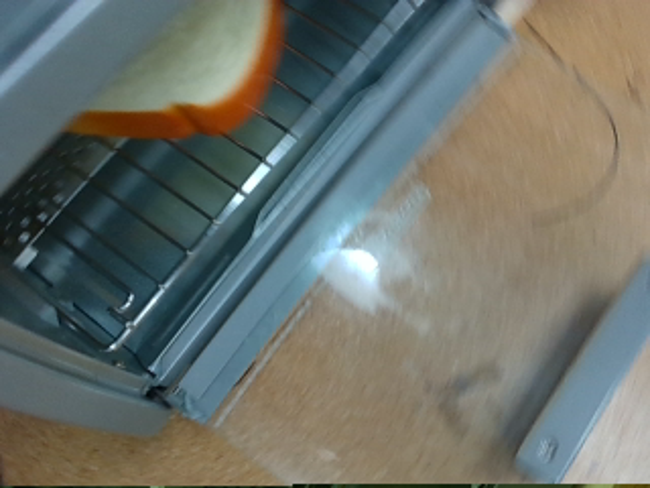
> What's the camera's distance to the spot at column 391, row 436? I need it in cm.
36.0 cm
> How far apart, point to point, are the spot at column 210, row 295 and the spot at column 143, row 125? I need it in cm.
8.9 cm
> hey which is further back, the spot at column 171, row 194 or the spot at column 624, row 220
the spot at column 624, row 220
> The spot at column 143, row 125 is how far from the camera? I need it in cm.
28.3 cm
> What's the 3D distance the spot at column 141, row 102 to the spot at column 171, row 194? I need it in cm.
4.2 cm
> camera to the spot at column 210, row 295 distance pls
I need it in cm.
31.4 cm
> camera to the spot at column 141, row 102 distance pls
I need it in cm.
27.7 cm
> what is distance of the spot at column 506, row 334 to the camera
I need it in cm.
37.1 cm
